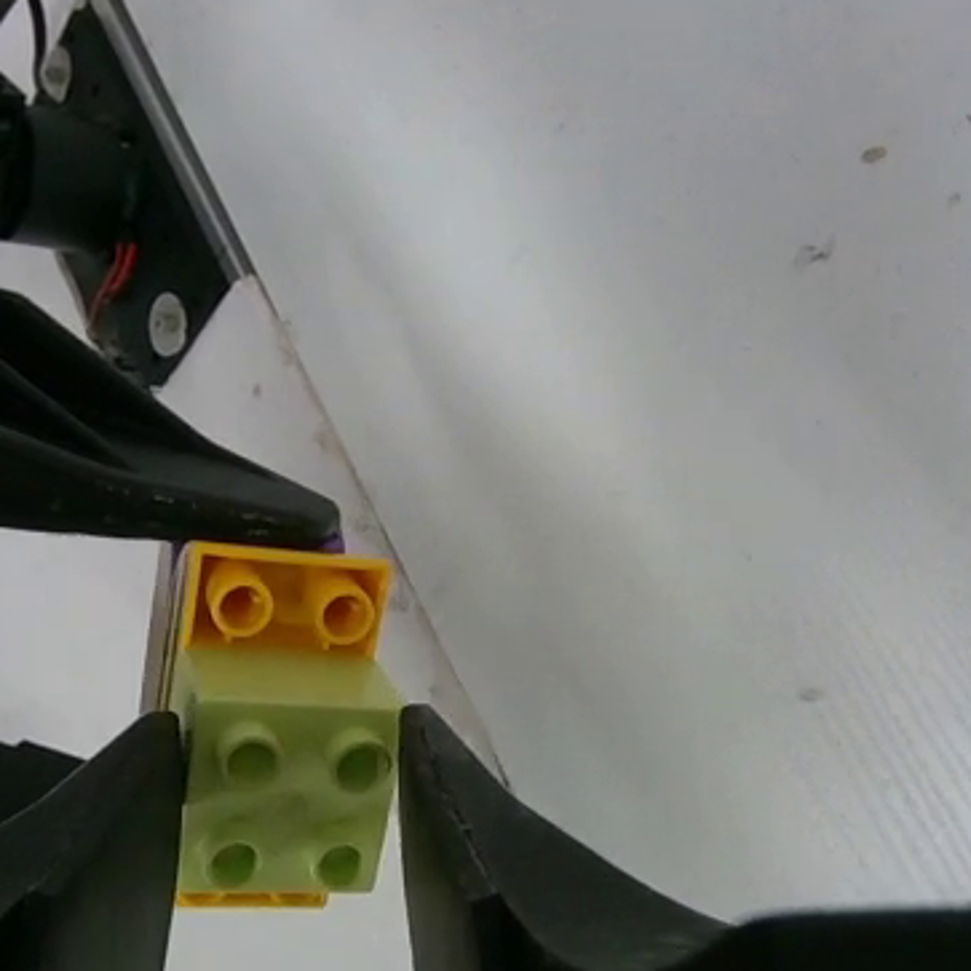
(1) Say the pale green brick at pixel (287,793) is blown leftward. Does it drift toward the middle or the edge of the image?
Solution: the edge
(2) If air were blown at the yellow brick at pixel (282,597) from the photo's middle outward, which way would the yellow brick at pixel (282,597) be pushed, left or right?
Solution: left
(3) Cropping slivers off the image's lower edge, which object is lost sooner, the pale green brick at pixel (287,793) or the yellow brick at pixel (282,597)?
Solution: the pale green brick
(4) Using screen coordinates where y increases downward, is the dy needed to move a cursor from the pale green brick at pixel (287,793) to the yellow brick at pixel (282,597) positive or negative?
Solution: negative
